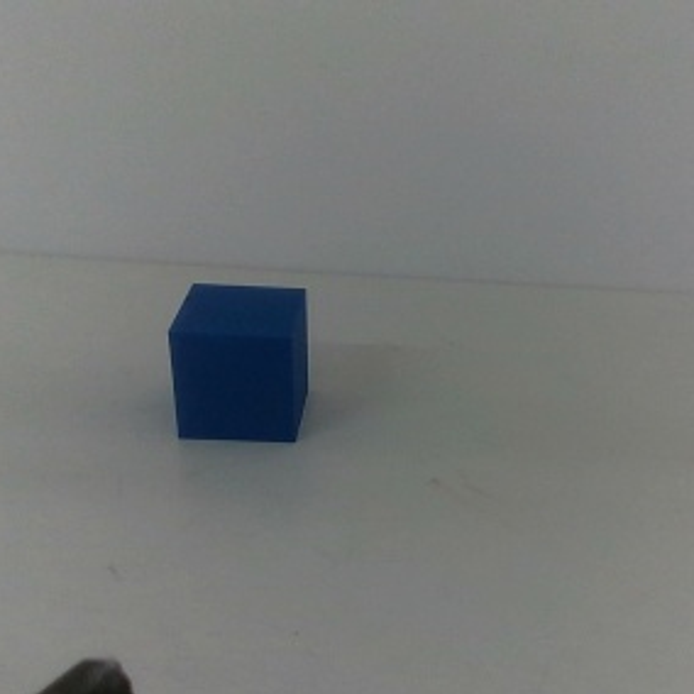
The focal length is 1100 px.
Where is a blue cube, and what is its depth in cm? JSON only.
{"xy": [238, 328], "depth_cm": 45.0}
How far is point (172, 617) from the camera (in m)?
0.370
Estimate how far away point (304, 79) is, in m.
0.602
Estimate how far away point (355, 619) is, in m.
0.372
